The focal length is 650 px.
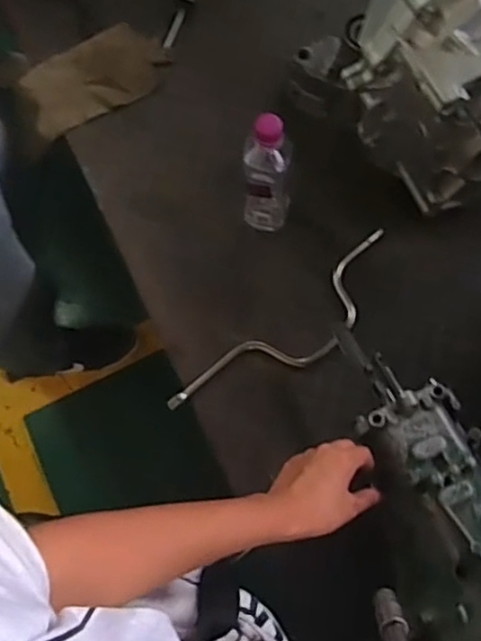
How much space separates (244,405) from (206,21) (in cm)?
61.8

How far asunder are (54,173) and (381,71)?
3.532ft

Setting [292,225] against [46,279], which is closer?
[292,225]

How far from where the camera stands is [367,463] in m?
0.62

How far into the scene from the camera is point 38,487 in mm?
1465

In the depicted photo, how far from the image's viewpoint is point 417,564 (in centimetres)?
59.3

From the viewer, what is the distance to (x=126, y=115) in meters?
0.98

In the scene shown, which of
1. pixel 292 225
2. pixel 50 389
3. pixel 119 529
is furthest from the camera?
pixel 50 389

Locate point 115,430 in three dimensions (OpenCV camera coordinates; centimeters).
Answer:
(-27.7, 24.7, 147.6)

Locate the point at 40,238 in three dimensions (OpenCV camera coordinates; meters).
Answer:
(-0.484, -0.199, 1.631)

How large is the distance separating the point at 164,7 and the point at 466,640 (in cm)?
97.4

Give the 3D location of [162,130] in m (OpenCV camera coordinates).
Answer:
(-0.111, -0.274, 0.951)

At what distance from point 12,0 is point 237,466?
3.204ft

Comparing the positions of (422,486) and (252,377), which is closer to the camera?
(422,486)

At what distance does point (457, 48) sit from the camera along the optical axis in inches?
25.08

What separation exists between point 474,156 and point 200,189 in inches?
14.54

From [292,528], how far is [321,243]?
45.8 centimetres

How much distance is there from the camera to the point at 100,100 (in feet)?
3.24

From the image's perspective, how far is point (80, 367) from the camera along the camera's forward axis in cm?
152.6

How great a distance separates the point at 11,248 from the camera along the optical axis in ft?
2.85

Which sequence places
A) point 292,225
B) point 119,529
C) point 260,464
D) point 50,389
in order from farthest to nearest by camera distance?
1. point 50,389
2. point 292,225
3. point 260,464
4. point 119,529

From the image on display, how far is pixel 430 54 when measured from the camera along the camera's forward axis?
651 millimetres

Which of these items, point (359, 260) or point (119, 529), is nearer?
point (119, 529)
